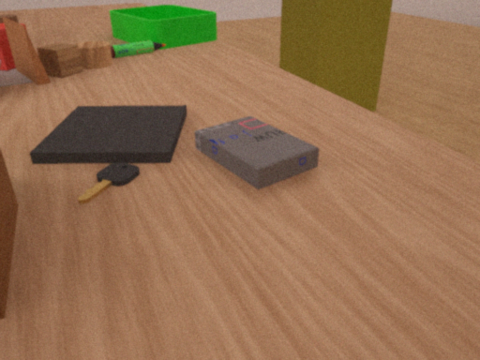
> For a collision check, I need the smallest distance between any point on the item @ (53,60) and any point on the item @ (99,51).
1.1 cm
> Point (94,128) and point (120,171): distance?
7.3 cm
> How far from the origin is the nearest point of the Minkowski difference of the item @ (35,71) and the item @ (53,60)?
0.5 cm
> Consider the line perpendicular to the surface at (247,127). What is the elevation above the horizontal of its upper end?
90 degrees
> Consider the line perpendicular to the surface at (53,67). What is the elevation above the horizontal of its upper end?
0 degrees
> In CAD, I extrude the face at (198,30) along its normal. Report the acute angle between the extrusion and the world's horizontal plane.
0 degrees
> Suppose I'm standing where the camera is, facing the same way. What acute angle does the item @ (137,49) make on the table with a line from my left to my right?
34 degrees
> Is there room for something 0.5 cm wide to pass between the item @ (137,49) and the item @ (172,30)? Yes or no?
Yes
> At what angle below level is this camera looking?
29 degrees
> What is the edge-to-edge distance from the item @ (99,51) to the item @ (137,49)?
0.6 cm
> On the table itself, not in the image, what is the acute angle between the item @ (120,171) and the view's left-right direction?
67 degrees
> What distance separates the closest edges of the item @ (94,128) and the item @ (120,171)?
0.6 cm
